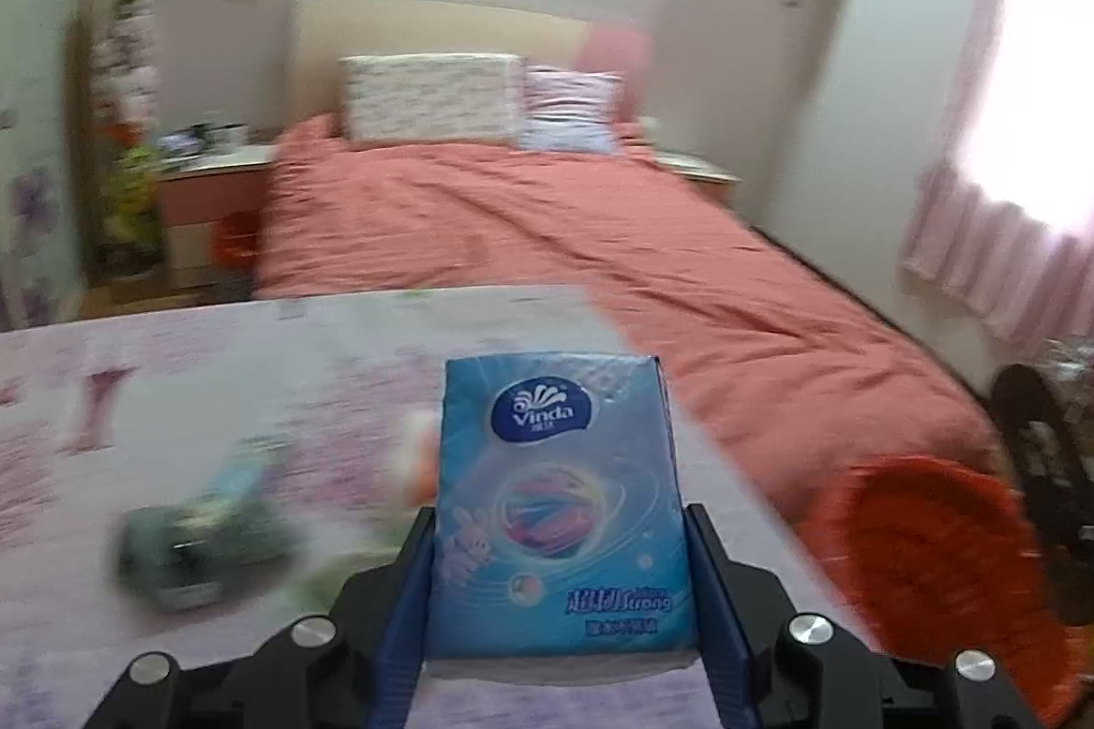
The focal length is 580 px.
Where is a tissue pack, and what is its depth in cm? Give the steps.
Position in the image: (560, 552)
Opposite edges: (437, 508), (679, 501)
Apparent span = √((679 - 437)² + (508 - 501)²) = 242 px
Actual span ≈ 4.5 cm
Depth = focal length × actual span / apparent span = 580 × 4.5 / 242 = 10.8 cm
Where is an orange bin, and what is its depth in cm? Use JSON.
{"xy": [924, 543], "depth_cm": 45.8}
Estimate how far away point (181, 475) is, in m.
0.28
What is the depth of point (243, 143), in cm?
173.8
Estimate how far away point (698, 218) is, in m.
1.71
